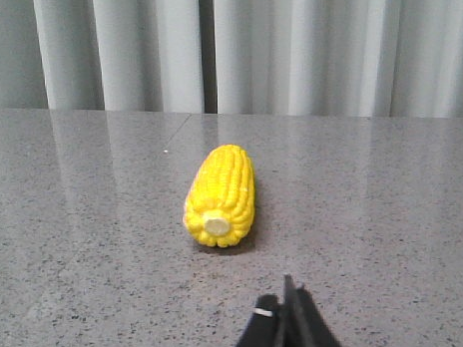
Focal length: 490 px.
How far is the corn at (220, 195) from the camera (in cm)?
36.9
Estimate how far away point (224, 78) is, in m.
0.755
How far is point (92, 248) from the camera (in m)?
0.355
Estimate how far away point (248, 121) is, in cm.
72.3
